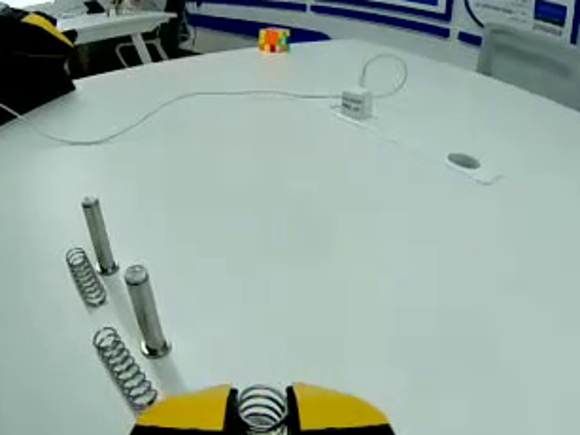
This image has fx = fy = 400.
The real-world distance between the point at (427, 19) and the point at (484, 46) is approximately 139.9 cm.
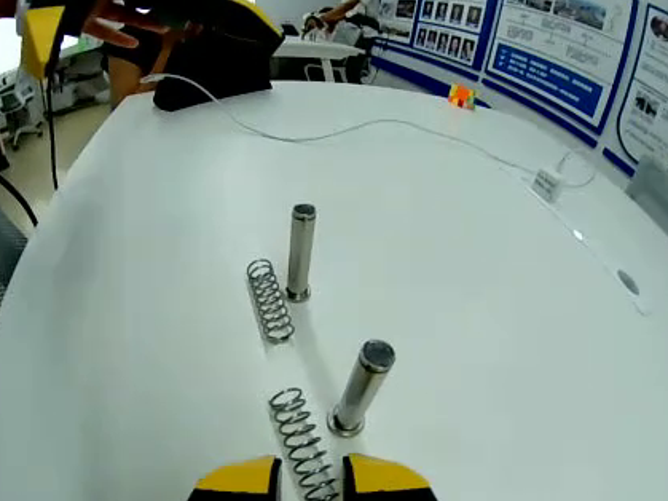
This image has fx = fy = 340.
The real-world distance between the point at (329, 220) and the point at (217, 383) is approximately 15.2 cm.
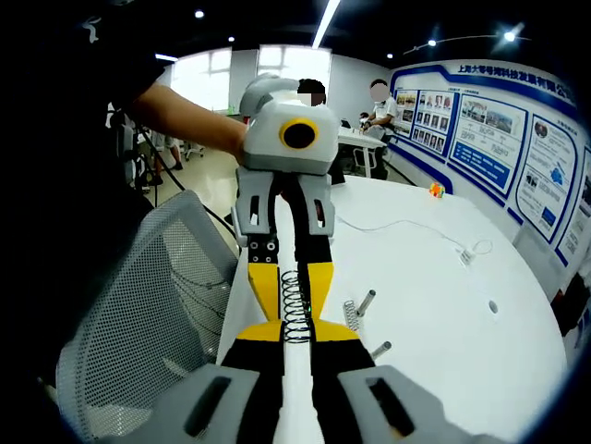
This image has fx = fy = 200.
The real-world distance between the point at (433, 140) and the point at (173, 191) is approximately 402.2 cm.
